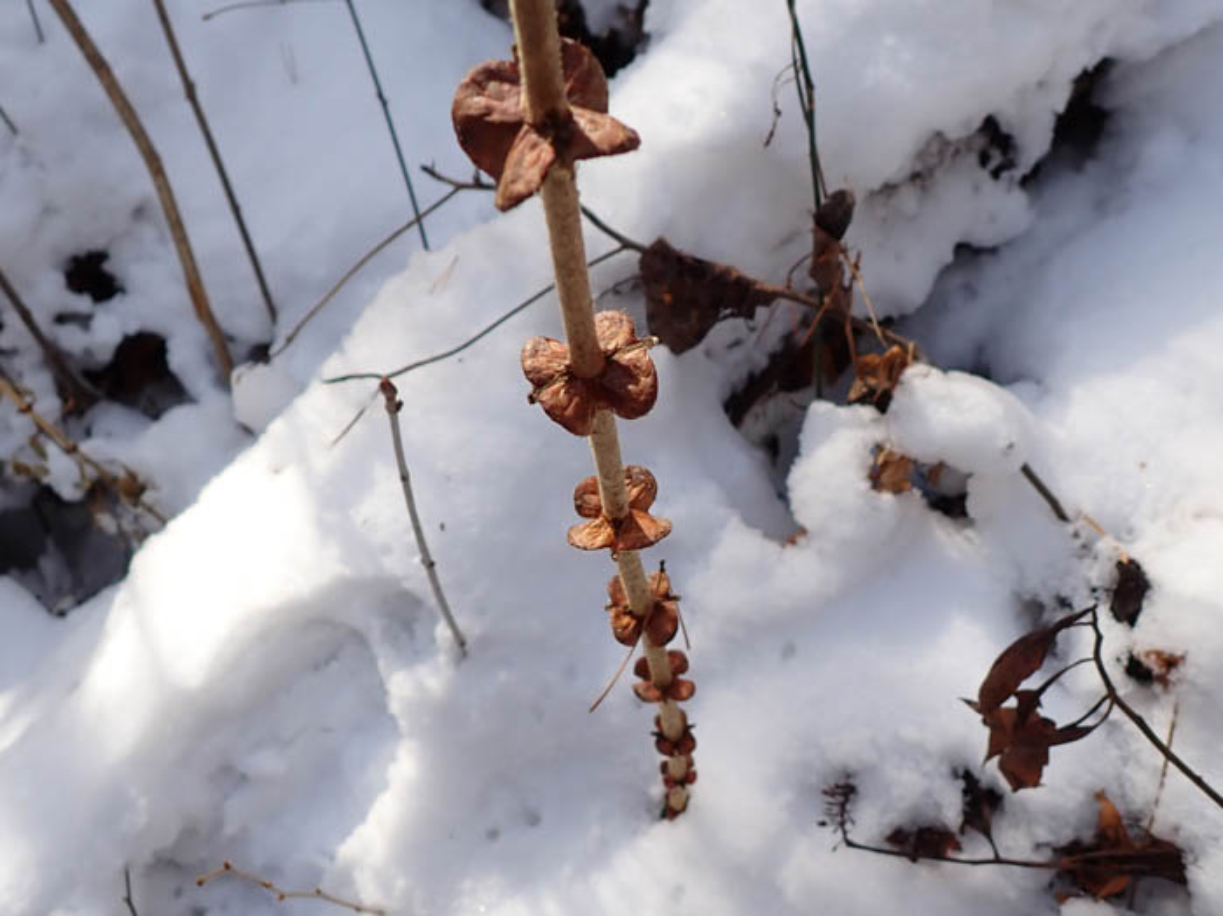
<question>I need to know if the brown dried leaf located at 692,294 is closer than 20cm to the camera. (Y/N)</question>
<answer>N</answer>
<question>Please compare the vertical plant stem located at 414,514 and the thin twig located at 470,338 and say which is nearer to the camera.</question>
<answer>That's the vertical plant stem.</answer>
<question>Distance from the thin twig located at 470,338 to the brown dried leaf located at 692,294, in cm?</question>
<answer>About 9.1cm apart.</answer>
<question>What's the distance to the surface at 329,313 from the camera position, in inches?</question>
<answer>It's about 23.1in away.</answer>
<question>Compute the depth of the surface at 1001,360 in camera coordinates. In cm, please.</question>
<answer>It's roughly 52.1cm from the lens.</answer>
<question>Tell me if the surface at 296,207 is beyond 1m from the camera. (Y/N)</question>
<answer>N</answer>
